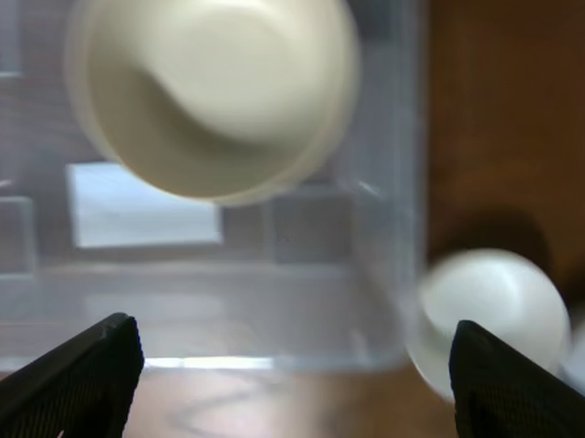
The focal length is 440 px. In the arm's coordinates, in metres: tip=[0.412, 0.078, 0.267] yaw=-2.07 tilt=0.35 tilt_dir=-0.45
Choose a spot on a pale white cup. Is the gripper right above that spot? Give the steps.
Pale white cup: pixel (485, 288)
Going straight down, the gripper lands at: (297, 209)
Gap right in the image ≈ 0.160 m
Gap up in the image ≈ -0.066 m
Image right, in the arm's axes = (cos(yaw), sin(yaw)) = (cos(-2.07), sin(-2.07)) = (-0.479, -0.878)
Image up, in the arm's axes = (-sin(yaw), cos(yaw)) = (0.878, -0.479)
Move = gap right × image right + gap up × image up = 0.160 × (-0.479, -0.878) + (-0.066) × (0.878, -0.479) = (-0.135, -0.109) m
Goal = tip + move = (0.412, 0.078) + (-0.135, -0.109) = (0.277, -0.031) m
Length of the move = √((-0.135)² + (-0.109)²) = 0.174 m
Lined up (within 0.02 m)? 0.174 ≥ 0.02, so no
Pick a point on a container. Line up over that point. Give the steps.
Container: pixel (19, 243)
Going straight down, the gripper lands at: (297, 209)
Gap right in the image ≈ -0.241 m
Gap up in the image ≈ -0.031 m
Image right, in the arm's axes = (cos(yaw), sin(yaw)) = (cos(-2.07), sin(-2.07)) = (-0.479, -0.878)
Image up, in the arm's axes = (-sin(yaw), cos(yaw)) = (0.878, -0.479)
Move = gap right × image right + gap up × image up = -0.241 × (-0.479, -0.878) + (-0.031) × (0.878, -0.479) = (0.088, 0.226) m
Goal = tip + move = (0.412, 0.078) + (0.088, 0.226) = (0.500, 0.304) m
Length of the move = √(0.088² + 0.226²) = 0.243 m
Already lined up (within 0.02 m)? 0.243 ≥ 0.02, so no
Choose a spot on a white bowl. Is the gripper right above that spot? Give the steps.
White bowl: pixel (213, 60)
Going straight down, the gripper lands at: (297, 209)
Gap right in the image ≈ -0.060 m
Gap up in the image ≈ 0.114 m
Image right, in the arm's axes = (cos(yaw), sin(yaw)) = (cos(-2.07), sin(-2.07)) = (-0.479, -0.878)
Image up, in the arm's axes = (-sin(yaw), cos(yaw)) = (0.878, -0.479)
Move = gap right × image right + gap up × image up = -0.060 × (-0.479, -0.878) + 0.114 × (0.878, -0.479) = (0.129, -0.002) m
Goal = tip + move = (0.412, 0.078) + (0.129, -0.002) = (0.541, 0.076) m
Length of the move = √(0.129² + (-0.002)²) = 0.129 m
Lined up (within 0.02 m)? 0.129 ≥ 0.02, so no
